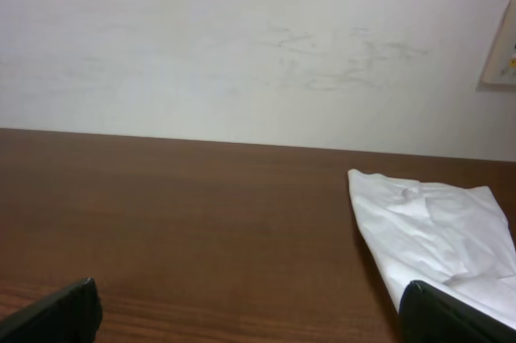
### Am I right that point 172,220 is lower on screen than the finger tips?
no

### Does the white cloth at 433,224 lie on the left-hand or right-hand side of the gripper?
right

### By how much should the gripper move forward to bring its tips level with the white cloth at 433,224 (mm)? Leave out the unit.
281

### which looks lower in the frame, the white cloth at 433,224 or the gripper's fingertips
the gripper's fingertips

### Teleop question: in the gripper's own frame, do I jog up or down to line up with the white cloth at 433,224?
down

